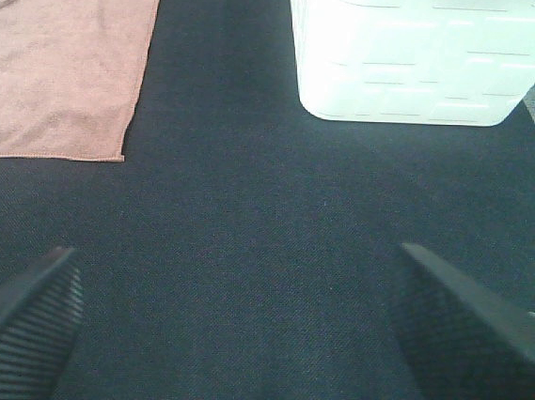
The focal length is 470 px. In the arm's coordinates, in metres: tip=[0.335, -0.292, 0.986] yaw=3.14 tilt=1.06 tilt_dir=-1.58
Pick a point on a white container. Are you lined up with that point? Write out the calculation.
White container: at (398, 47)
Going straight down, the gripper lands: below the picture
Offset right in the picture ≈ 0.129 m
Offset up in the picture ≈ 0.237 m
Picture right, in the arm's axes = (cos(yaw), sin(yaw)) = (cos(3.14), sin(3.14)) = (-1.000, 0.002)
Picture up, in the arm's axes = (-sin(yaw), cos(yaw)) = (-0.002, -1.000)
Move = offset right * picture right + offset up * picture up = 0.129 * (-1.000, 0.002) + 0.237 * (-0.002, -1.000) = (-0.129, -0.237) m
Goal = tip + move = (0.335, -0.292) + (-0.129, -0.237) = (0.206, -0.529) m
Length of the move = sqrt((-0.129)^2 + (-0.237)^2) = 0.270 m
Lined up (within 0.02 m)? 0.270 >= 0.02, so no
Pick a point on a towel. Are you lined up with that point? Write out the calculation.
Towel: at (40, 48)
Going straight down, the gripper lands: below the picture
Offset right in the picture ≈ -0.191 m
Offset up in the picture ≈ 0.354 m
Picture right, in the arm's axes = (cos(yaw), sin(yaw)) = (cos(3.14), sin(3.14)) = (-1.000, 0.002)
Picture up, in the arm's axes = (-sin(yaw), cos(yaw)) = (-0.002, -1.000)
Move = offset right * picture right + offset up * picture up = -0.191 * (-1.000, 0.002) + 0.354 * (-0.002, -1.000) = (0.190, -0.354) m
Goal = tip + move = (0.335, -0.292) + (0.190, -0.354) = (0.525, -0.646) m
Length of the move = sqrt(0.190^2 + (-0.354)^2) = 0.402 m
Lined up (within 0.02 m)? 0.402 >= 0.02, so no
